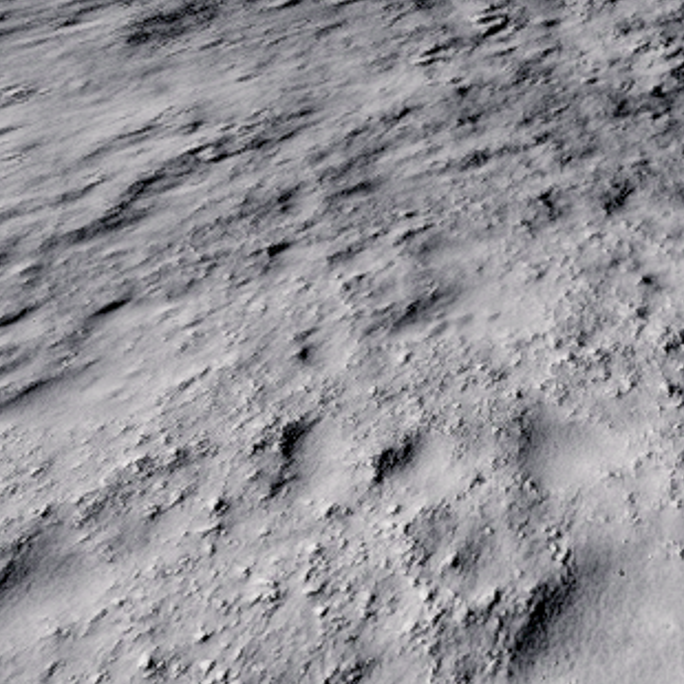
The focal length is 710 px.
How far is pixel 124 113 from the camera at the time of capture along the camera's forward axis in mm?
16666

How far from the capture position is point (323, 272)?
31.2 ft

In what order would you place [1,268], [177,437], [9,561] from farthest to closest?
[1,268] > [177,437] > [9,561]

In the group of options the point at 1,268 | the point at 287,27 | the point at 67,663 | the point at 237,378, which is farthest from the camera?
the point at 287,27

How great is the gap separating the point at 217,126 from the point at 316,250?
642 cm

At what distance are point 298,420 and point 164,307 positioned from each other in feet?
10.5

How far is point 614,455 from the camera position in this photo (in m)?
5.79

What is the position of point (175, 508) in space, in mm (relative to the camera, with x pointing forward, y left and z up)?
(6330, 1276, -1299)

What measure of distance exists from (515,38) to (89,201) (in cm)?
1181

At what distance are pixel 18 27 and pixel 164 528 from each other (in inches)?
912

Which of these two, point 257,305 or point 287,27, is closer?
point 257,305

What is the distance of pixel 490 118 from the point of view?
44.8ft

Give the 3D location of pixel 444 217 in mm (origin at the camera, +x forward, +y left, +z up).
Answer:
(10346, -1549, 1886)

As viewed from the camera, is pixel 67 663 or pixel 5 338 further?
pixel 5 338

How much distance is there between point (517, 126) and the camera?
43.2ft

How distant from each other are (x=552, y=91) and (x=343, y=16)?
942 cm

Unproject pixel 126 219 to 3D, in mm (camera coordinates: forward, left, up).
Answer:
(11924, 3302, 2021)

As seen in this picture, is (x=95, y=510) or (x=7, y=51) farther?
(x=7, y=51)

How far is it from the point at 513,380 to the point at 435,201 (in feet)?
15.5

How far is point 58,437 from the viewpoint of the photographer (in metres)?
7.45

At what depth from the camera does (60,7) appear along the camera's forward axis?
2559cm

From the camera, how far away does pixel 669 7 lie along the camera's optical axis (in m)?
18.7

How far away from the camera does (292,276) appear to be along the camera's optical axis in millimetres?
9543
